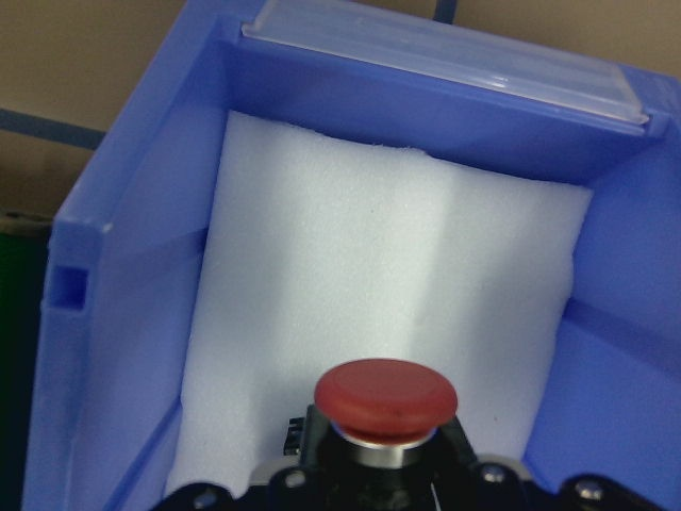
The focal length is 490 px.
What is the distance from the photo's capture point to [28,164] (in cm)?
24.2

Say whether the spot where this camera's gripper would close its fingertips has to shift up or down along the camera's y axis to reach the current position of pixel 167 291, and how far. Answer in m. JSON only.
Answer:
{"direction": "up", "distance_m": 0.046}

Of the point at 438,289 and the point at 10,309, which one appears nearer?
the point at 10,309

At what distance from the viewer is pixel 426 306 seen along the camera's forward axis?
0.237 metres

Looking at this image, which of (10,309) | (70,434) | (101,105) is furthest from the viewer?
(101,105)

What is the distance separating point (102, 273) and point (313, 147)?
0.124m

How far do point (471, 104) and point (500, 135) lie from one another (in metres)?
0.025

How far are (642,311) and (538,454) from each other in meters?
0.091

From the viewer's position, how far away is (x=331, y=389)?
13.6 cm

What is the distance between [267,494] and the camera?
108mm

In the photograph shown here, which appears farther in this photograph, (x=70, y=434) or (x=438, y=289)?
(x=438, y=289)

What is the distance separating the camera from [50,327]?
0.383 feet

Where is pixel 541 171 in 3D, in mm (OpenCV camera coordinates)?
(93, -40, 231)

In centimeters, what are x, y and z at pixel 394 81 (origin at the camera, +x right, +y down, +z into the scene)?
(2.0, -6.6, 18.5)

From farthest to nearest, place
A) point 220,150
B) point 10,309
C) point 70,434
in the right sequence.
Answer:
point 220,150 > point 10,309 > point 70,434

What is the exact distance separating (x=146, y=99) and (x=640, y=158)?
0.626 feet

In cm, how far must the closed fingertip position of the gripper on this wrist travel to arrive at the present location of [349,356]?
8.0

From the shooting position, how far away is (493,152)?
0.221 meters

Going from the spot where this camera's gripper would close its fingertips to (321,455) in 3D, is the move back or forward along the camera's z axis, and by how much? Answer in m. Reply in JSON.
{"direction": "back", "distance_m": 0.029}

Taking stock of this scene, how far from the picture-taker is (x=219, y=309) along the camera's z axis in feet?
0.755

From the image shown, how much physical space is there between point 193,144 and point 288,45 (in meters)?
0.050

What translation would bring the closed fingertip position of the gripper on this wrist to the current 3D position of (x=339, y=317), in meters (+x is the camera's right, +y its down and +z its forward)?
(-0.013, -0.029, 0.075)

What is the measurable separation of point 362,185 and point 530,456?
158mm

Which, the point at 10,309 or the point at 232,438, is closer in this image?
the point at 10,309

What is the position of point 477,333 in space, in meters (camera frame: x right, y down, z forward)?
(0.066, 0.037, 0.241)

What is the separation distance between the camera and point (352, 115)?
0.209 m

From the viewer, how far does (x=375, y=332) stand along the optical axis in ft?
0.781
